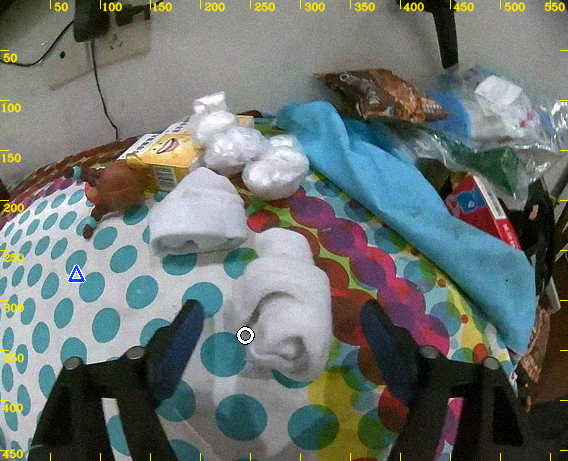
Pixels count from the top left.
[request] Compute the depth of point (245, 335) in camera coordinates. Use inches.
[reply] 5
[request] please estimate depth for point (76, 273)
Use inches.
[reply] 5
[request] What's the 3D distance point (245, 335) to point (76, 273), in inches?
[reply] 5
